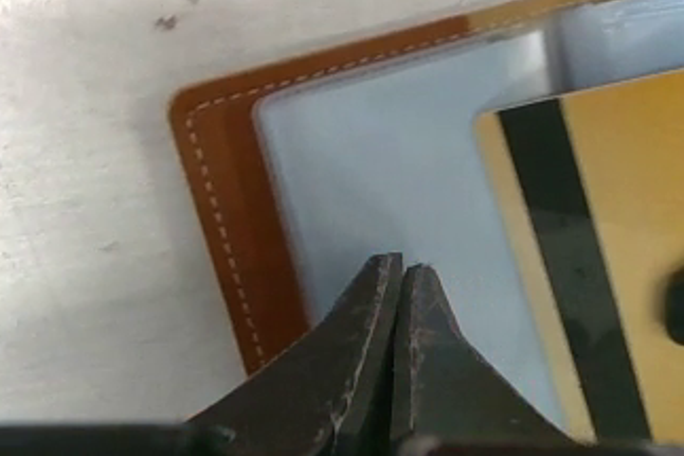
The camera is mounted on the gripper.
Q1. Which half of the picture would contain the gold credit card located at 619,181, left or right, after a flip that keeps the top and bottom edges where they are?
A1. Left

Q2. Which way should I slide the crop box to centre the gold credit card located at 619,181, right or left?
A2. Right

